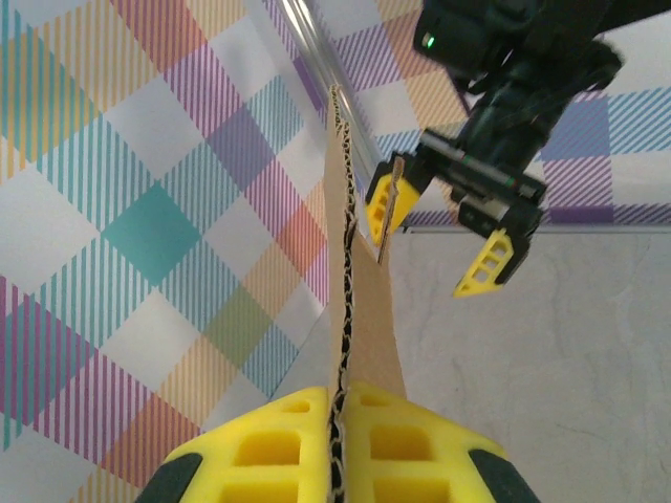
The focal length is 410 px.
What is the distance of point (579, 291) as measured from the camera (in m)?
0.521

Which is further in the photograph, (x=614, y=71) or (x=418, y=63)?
(x=418, y=63)

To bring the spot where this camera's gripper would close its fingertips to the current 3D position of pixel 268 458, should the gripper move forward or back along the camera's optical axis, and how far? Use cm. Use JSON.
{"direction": "back", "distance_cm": 2.1}

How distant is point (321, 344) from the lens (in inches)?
25.63

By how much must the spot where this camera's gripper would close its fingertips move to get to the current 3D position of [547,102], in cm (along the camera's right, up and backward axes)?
(14.8, 13.8, -18.5)

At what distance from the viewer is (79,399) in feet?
1.368

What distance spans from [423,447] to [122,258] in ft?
1.476

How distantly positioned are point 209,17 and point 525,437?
619 mm

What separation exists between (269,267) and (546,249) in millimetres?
404

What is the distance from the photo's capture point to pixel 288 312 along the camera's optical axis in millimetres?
647

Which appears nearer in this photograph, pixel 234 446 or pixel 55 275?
pixel 234 446

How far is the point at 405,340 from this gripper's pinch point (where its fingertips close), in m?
0.513

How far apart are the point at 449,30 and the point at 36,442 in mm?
512

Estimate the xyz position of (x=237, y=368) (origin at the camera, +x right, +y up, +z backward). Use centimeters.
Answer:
(-12.8, -16.1, -57.2)

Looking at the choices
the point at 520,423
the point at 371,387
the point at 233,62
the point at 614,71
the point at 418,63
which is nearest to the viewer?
the point at 371,387

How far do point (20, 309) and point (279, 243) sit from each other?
334mm

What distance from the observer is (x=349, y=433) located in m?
0.068

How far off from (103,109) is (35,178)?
100mm

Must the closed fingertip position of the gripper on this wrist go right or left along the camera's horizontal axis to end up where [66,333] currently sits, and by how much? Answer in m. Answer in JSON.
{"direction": "left", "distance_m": 0.263}

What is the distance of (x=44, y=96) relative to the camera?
1.266 ft

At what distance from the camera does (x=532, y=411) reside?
442 mm

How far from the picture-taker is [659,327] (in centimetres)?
44.6

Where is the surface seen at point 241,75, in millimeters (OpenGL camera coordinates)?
(-121, 244, -565)

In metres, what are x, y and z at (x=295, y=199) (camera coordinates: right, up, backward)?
(-0.054, 0.084, -0.654)

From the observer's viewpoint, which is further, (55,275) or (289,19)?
(289,19)

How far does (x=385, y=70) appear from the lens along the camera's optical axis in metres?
0.641

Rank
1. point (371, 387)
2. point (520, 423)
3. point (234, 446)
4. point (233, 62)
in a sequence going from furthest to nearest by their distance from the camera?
point (233, 62) → point (520, 423) → point (371, 387) → point (234, 446)
